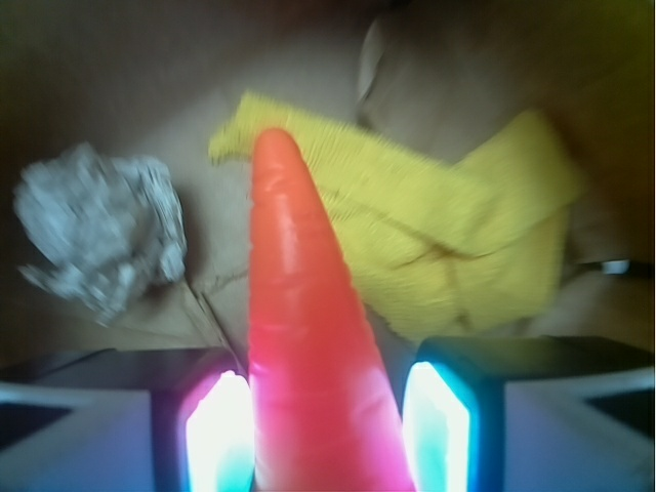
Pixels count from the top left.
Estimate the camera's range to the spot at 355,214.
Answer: I'd estimate 14.7 centimeters.
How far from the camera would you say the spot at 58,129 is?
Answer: About 13.0 centimeters.
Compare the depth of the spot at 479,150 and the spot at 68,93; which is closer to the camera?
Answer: The spot at 68,93 is nearer.
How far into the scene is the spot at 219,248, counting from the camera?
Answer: Roughly 14.8 centimeters.
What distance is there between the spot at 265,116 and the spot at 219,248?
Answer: Just about 5.9 centimeters.
